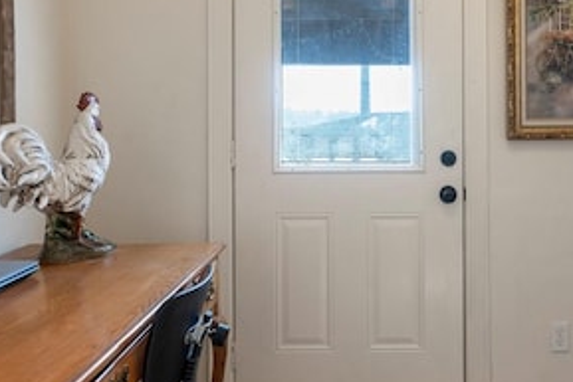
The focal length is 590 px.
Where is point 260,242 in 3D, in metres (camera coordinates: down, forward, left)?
(0.19, 2.41, 0.09)

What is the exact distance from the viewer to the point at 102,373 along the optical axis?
1273mm

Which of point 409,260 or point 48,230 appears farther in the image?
point 409,260

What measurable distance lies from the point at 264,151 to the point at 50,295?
1.00 metres

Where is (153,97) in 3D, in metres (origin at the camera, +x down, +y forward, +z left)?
(-0.37, 2.38, 0.50)

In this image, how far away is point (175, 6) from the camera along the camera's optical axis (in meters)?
2.32

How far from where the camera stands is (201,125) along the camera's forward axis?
2.37 metres

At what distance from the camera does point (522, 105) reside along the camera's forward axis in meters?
2.16

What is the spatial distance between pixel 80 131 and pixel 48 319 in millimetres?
653

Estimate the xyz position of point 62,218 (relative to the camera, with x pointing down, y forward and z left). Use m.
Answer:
(0.07, 1.89, 0.65)

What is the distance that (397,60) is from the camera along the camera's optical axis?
225cm

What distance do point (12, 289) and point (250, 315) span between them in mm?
1014

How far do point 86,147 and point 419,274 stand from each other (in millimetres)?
1301

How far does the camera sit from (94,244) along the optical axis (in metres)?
1.94

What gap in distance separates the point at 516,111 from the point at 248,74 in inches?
41.4

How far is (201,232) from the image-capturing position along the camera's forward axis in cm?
243

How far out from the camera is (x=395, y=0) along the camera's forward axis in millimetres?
2214

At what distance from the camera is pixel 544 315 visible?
7.53 ft

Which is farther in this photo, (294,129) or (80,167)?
(294,129)

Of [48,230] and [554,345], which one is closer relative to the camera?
[48,230]

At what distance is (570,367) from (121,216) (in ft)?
6.11
